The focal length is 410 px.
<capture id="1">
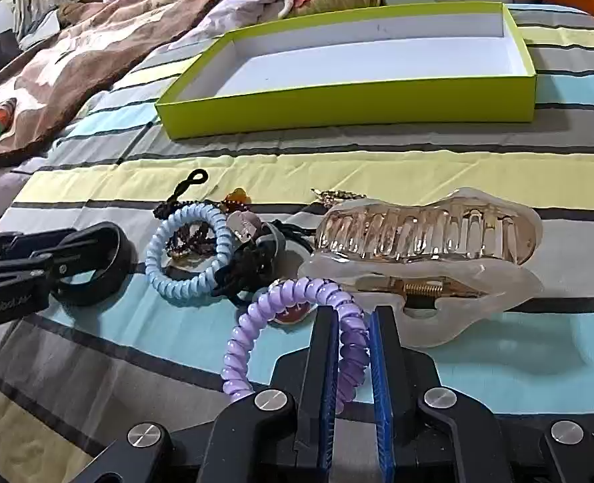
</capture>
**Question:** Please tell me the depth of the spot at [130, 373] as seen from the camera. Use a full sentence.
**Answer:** In this image, the depth of the spot at [130, 373] is roughly 18.2 cm.

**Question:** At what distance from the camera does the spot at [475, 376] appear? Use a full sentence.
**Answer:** The spot at [475, 376] sits 13.7 cm from the camera.

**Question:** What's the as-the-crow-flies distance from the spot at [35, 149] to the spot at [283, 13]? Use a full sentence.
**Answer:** The real-world distance between the spot at [35, 149] and the spot at [283, 13] is approximately 62.9 cm.

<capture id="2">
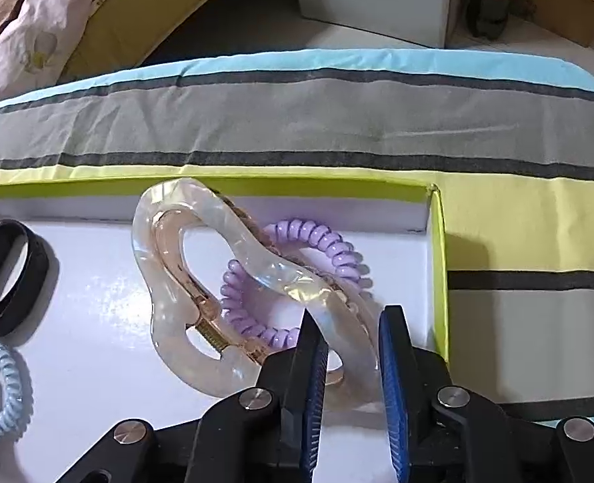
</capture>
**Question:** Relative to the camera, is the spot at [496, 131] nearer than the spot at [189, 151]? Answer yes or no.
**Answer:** Yes.

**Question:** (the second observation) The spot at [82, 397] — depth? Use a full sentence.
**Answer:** The spot at [82, 397] has a depth from the camera of 15.6 cm.

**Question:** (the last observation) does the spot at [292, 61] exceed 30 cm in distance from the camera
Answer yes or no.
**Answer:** No.

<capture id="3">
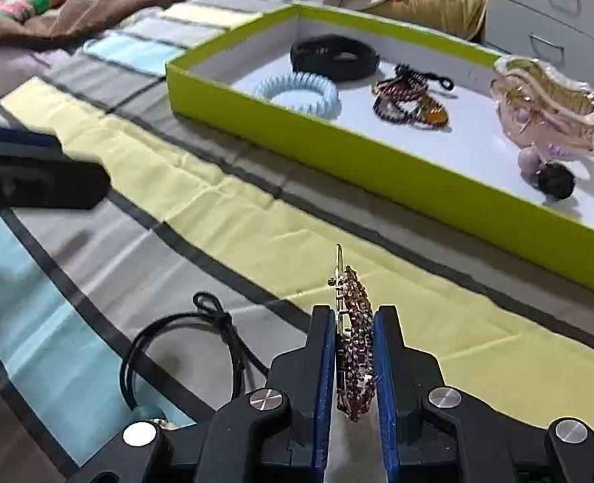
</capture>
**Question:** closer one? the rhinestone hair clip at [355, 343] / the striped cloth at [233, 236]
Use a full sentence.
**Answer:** Looking at the rhinestone hair clip at [355, 343] and the striped cloth at [233, 236], what sits nearer the lens is the rhinestone hair clip.

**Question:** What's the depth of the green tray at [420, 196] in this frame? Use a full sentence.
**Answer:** From the viewpoint of this photo, the green tray at [420, 196] is 18.0 cm away.

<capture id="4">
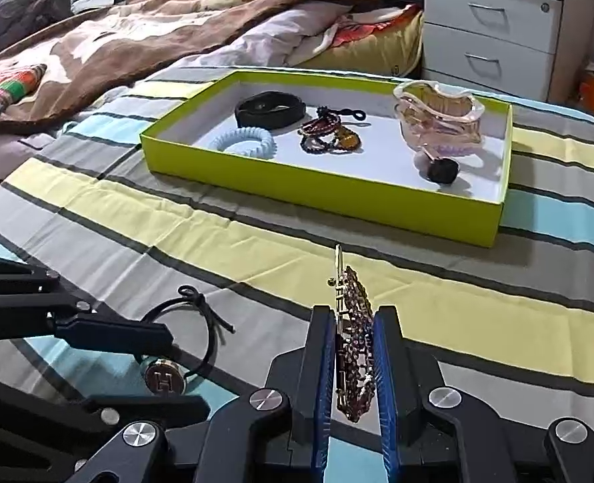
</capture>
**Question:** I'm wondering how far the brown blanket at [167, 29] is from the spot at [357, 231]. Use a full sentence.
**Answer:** The actual distance between the spot at [357, 231] and the brown blanket at [167, 29] is close to 106.4 cm.

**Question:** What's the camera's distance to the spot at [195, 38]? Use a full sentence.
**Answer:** The distance from the camera to the spot at [195, 38] comes out to 90.4 cm.

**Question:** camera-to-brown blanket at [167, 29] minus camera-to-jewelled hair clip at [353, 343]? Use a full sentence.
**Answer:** The brown blanket at [167, 29] is more remote from the camera than the jewelled hair clip at [353, 343] by 91.4 cm.

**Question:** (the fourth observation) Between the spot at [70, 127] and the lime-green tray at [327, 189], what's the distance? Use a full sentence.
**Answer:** Measured point to point, the spot at [70, 127] and the lime-green tray at [327, 189] are 57.9 cm apart.

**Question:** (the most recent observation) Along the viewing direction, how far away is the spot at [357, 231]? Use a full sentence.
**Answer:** The distance between the lens and the spot at [357, 231] is 25.0 cm.

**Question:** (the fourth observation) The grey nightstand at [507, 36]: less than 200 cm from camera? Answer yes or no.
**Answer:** Yes.

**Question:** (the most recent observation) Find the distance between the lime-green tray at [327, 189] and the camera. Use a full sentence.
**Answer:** The depth of the lime-green tray at [327, 189] is 25.1 cm.

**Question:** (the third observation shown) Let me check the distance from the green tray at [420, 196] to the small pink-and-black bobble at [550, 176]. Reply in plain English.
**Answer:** Straight-line distance, the green tray at [420, 196] to the small pink-and-black bobble at [550, 176]: 7.6 cm.

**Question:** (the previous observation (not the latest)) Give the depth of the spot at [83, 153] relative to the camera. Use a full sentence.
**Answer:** The camera sees the spot at [83, 153] at a depth of 23.0 cm.

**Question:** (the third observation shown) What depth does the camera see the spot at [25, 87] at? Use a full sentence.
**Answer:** The range from the camera to the spot at [25, 87] is 30.4 cm.

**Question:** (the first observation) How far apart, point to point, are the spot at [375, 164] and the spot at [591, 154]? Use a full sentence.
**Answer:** Measured point to point, the spot at [375, 164] and the spot at [591, 154] are 12.9 cm apart.

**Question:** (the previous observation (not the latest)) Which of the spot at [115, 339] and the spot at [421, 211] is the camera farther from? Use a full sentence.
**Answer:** Looking at the spot at [115, 339] and the spot at [421, 211], the one further back is the spot at [421, 211].

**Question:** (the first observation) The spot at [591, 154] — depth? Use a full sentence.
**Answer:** The spot at [591, 154] lies at roughly 18.6 cm from the camera.

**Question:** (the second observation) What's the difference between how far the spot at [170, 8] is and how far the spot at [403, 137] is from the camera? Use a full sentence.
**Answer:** The spot at [170, 8] sits deeper in the scene than the spot at [403, 137], by 46.8 cm.

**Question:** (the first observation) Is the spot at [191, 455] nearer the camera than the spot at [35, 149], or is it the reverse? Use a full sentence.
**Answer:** Measured from the camera, the closer of the spot at [191, 455] and the spot at [35, 149] is the spot at [191, 455].

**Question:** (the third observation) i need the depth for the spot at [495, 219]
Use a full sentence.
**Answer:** The camera is separated from the spot at [495, 219] by 16.3 cm.

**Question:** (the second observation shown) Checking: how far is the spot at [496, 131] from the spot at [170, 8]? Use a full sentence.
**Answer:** The direct distance between the spot at [496, 131] and the spot at [170, 8] works out to 69.0 cm.

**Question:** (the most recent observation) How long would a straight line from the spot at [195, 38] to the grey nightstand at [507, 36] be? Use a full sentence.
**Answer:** In the real scene, the spot at [195, 38] and the grey nightstand at [507, 36] are separated by 77.2 cm, point to point.

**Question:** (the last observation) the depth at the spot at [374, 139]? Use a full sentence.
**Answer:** Measured from the camera, the spot at [374, 139] is 32.6 cm away.

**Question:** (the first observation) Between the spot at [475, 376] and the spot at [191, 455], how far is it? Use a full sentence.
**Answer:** Between the spot at [191, 455] and the spot at [475, 376], the distance is 11.2 cm.

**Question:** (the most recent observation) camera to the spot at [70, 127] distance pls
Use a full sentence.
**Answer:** The spot at [70, 127] appears at a camera distance of 61.8 cm.

